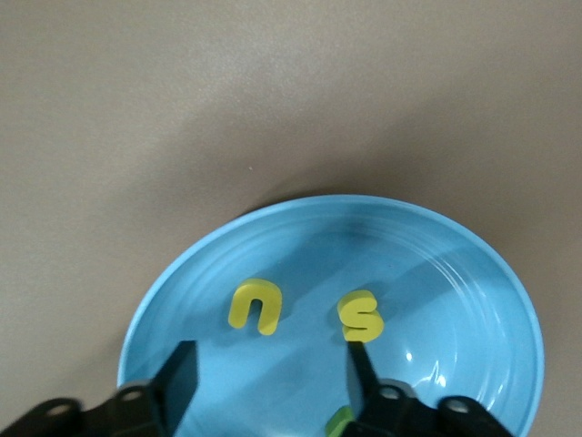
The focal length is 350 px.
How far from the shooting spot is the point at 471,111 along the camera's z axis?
15.7 centimetres

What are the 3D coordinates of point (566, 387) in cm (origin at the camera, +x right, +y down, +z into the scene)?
(15.4, 9.3, 19.7)

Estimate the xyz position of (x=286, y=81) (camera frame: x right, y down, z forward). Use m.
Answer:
(-0.003, -0.060, 0.150)

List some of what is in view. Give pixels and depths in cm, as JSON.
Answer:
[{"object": "blue plate", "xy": [455, 274], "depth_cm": 16.1}]

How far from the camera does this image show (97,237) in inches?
6.40

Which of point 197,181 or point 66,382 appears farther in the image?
point 66,382

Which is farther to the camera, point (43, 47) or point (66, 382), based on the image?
point (66, 382)

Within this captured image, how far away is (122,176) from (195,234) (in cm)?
4.1

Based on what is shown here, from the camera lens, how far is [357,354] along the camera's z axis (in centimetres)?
14.0

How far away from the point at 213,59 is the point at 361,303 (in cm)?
12.6

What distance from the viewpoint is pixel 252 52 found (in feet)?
0.480

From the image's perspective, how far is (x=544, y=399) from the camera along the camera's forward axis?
0.198 meters

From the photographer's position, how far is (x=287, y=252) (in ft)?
0.528

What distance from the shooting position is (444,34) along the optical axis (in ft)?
0.486

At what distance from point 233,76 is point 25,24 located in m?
0.083

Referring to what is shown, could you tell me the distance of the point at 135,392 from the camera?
4.37 inches
